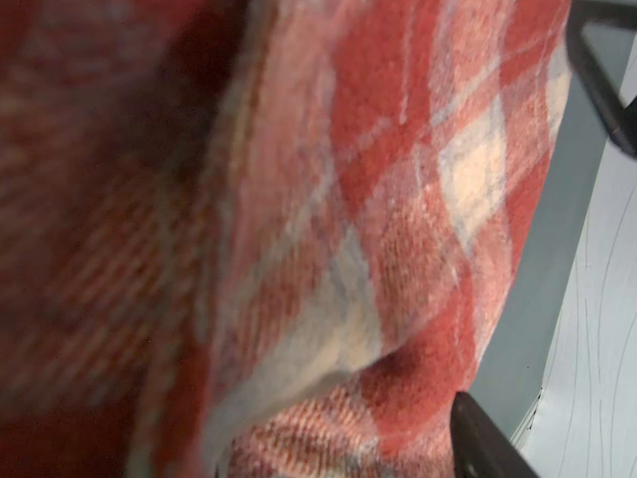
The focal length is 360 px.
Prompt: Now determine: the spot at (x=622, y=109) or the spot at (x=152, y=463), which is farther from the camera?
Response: spot at (x=622, y=109)

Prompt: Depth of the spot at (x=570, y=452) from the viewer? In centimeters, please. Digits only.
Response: 59.3

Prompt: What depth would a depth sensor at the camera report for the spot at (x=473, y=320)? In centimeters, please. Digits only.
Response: 14.8

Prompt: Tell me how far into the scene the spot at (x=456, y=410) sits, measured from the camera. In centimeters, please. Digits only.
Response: 9.2

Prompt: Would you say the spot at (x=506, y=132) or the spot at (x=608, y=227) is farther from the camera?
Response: spot at (x=608, y=227)

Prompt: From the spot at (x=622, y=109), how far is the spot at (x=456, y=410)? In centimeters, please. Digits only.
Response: 17.0

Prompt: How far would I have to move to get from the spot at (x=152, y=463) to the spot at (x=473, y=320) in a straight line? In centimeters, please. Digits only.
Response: 12.1

